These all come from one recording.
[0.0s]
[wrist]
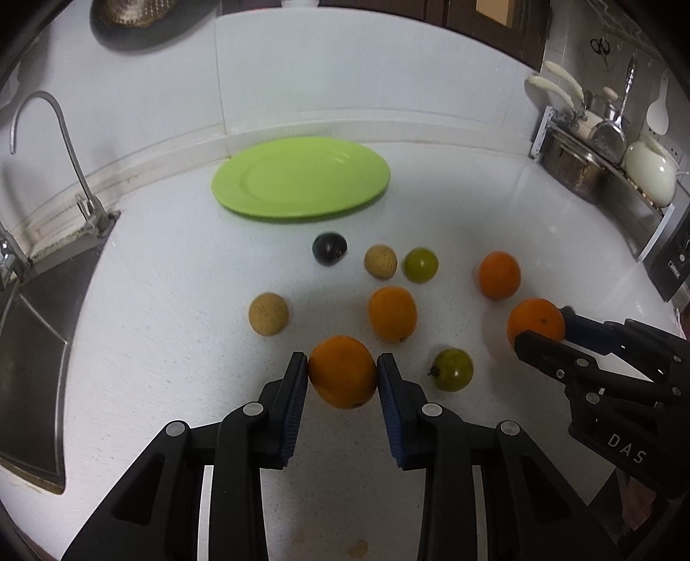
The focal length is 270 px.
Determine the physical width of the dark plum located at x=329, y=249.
2.8cm
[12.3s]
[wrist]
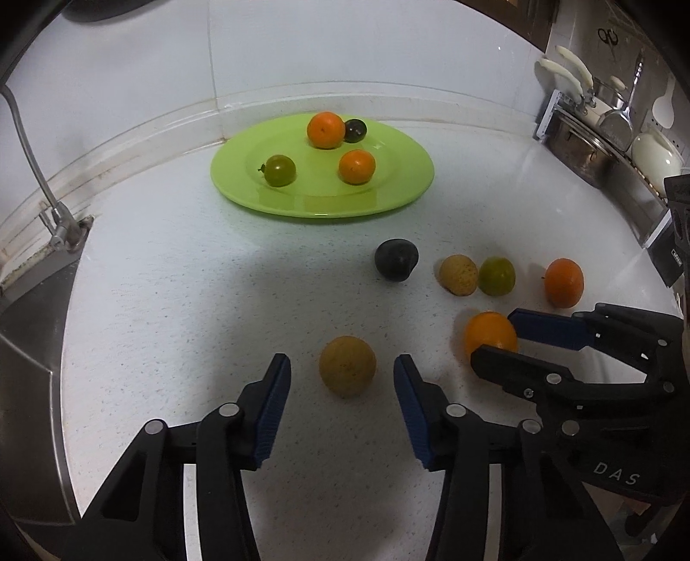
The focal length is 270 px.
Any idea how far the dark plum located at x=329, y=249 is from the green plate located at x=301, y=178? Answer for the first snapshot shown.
15.1cm
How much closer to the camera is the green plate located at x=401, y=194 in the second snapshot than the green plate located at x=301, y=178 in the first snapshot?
10.6cm
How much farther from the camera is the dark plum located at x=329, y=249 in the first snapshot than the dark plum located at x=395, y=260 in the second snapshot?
4.9cm
